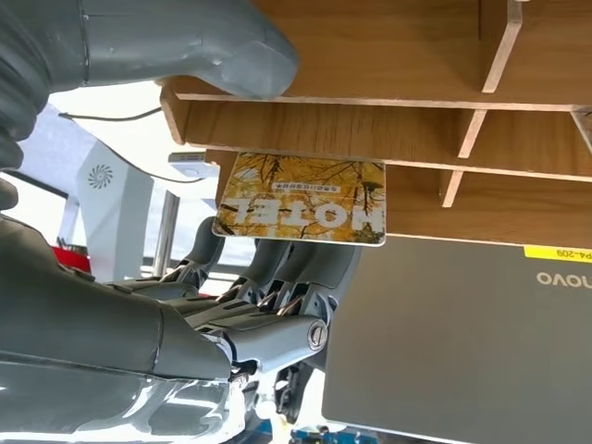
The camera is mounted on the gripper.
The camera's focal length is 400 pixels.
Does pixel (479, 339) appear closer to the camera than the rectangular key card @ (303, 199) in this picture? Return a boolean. false
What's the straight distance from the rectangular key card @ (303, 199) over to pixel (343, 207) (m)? Roughly 0.014 meters.
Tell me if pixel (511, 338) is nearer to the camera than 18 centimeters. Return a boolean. false
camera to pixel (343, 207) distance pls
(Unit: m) Roughly 0.136 meters from the viewpoint.
